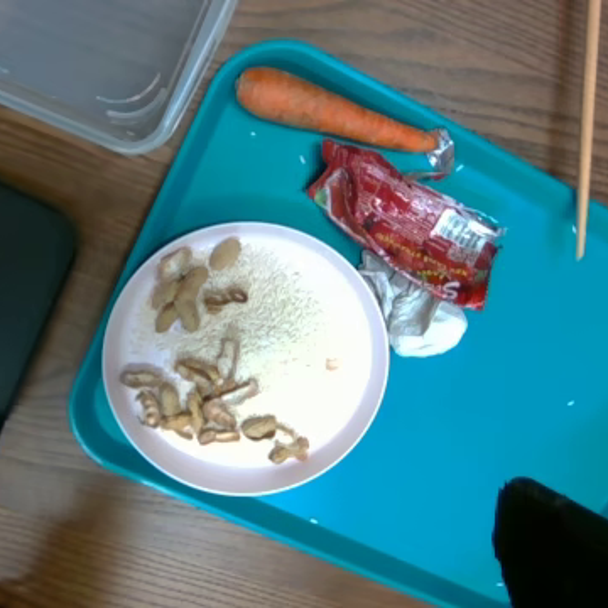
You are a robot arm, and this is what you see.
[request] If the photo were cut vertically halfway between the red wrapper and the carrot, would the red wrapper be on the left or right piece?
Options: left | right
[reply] right
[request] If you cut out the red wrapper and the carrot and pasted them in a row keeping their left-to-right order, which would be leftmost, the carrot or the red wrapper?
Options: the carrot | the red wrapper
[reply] the carrot
